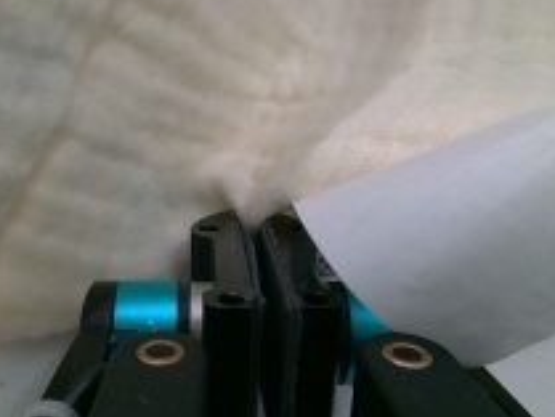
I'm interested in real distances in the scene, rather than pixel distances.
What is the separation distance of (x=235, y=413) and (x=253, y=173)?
0.066m

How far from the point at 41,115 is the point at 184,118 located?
39mm

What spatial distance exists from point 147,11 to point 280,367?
0.075 meters

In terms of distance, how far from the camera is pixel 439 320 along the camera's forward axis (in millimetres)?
93

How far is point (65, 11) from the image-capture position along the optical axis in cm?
9.4

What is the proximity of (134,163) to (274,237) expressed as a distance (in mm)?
35

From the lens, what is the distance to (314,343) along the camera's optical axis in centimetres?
8.2

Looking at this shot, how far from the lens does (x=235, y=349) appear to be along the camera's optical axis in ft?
0.273

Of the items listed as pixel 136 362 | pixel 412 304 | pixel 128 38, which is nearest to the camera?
pixel 136 362

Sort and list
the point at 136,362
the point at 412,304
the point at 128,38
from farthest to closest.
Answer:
the point at 128,38 → the point at 412,304 → the point at 136,362

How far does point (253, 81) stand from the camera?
0.146 metres

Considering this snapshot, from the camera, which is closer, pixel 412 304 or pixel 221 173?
pixel 412 304

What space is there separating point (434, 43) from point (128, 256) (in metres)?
0.096

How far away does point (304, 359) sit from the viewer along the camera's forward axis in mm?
82

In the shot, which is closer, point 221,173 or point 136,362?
point 136,362

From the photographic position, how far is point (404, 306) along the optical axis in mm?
92

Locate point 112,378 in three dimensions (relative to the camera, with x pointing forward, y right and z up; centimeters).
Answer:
(6.6, -2.0, -2.0)

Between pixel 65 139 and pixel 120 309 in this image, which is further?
pixel 65 139

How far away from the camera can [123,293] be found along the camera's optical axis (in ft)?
0.290

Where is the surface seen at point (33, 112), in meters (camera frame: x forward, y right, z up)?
(0.096, -0.043, 0.017)

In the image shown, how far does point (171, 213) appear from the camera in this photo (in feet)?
0.427

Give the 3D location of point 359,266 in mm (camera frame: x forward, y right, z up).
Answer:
(95, 13, -9)

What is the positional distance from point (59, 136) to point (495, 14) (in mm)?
112
